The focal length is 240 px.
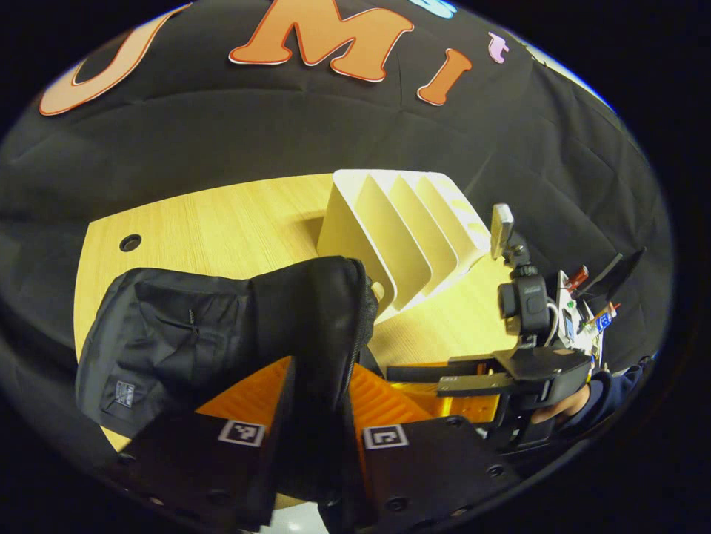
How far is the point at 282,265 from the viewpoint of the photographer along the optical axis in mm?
439

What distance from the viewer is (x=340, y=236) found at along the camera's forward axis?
39.2 centimetres

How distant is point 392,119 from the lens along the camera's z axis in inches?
22.81

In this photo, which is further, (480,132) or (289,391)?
(480,132)

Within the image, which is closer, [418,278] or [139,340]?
[139,340]

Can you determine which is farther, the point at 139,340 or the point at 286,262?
the point at 286,262

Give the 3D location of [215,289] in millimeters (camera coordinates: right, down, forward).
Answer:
(-199, 37, 295)

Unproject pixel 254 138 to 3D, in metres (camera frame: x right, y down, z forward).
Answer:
(-0.223, -0.348, 0.445)

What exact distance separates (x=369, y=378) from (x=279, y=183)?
0.646m

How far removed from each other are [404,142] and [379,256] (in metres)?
0.617

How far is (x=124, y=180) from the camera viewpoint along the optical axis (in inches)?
12.24

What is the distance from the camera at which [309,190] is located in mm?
632

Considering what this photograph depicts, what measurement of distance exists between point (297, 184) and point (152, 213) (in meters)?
0.415

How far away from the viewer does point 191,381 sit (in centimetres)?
21.3

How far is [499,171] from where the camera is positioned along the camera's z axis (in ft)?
3.519

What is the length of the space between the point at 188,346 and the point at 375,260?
289 millimetres

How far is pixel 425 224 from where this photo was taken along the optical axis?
17.31 inches
